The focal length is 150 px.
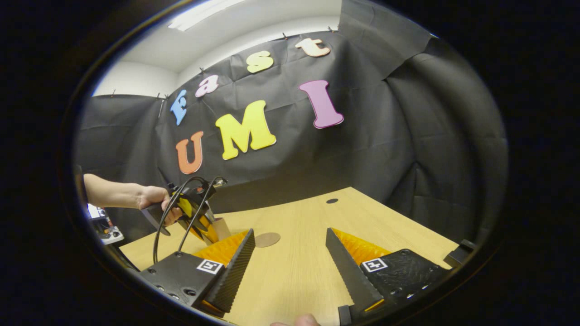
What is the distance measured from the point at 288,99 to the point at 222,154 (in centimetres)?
43.3

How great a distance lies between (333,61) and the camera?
0.524 meters

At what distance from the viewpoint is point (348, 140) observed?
589 millimetres

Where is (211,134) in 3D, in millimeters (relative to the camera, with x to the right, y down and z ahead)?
(-412, -187, 650)

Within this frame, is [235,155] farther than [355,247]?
Yes

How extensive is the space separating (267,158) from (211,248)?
0.530m

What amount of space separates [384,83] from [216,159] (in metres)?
0.954

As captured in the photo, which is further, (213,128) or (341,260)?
(213,128)

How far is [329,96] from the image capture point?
1.901 feet

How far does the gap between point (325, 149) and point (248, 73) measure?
62.8 centimetres

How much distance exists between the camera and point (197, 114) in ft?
2.140

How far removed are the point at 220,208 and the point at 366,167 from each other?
0.729m

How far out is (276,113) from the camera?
0.602 metres

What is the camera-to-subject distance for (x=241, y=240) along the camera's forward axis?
0.105 metres

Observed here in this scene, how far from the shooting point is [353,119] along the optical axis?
1.892 feet

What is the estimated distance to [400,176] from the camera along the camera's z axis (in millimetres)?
547

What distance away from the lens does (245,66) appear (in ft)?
1.991

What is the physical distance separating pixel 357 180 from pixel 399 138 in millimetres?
315

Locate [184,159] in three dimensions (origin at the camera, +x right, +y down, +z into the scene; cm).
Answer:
(-60.4, -4.8, 65.2)

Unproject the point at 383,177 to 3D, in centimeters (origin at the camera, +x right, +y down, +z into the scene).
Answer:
(42.6, 5.6, 57.1)

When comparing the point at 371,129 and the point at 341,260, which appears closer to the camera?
the point at 341,260
